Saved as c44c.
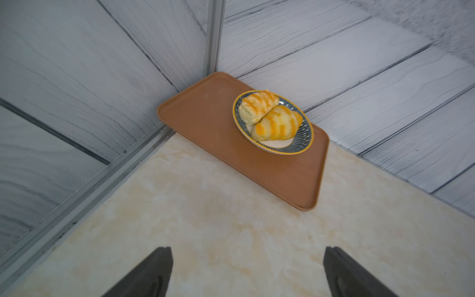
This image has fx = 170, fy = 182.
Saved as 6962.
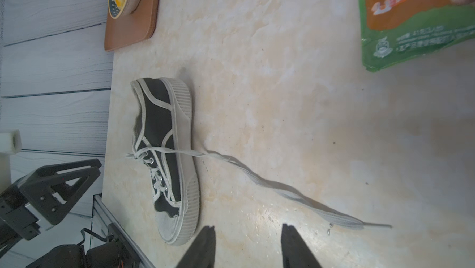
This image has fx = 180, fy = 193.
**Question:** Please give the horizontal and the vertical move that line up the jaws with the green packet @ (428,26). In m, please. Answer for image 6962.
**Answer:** Right by 0.119m; up by 0.090m.

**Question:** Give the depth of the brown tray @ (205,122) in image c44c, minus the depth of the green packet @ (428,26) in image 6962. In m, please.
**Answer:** 0.244m.

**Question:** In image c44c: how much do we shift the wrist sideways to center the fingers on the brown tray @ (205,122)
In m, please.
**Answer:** Left by 0.082m.

